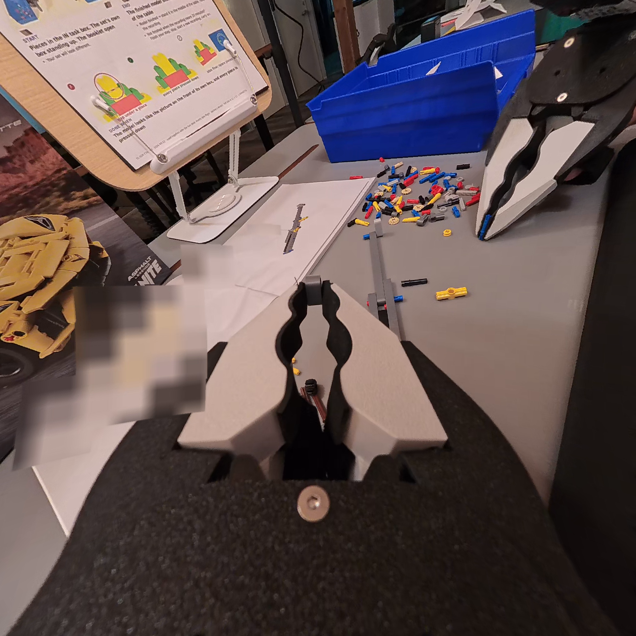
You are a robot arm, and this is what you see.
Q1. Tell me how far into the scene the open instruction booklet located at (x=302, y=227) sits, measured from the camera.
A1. about 393 mm

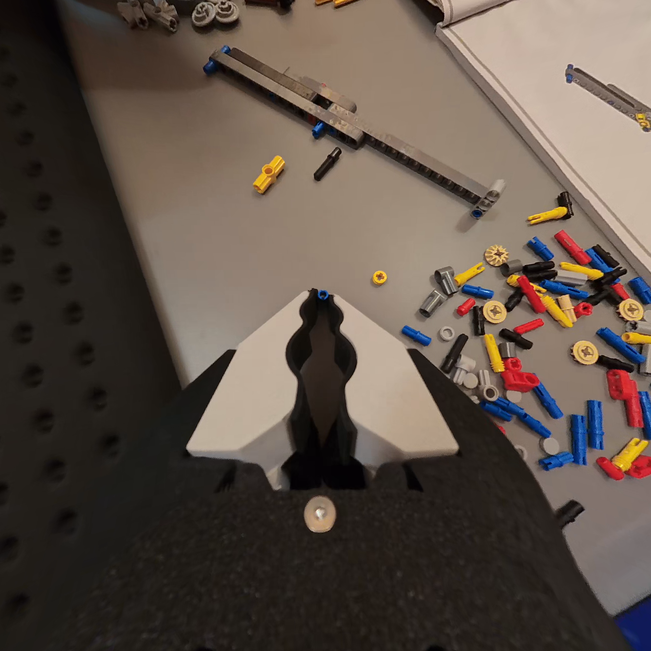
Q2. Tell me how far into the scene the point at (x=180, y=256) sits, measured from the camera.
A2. about 159 mm

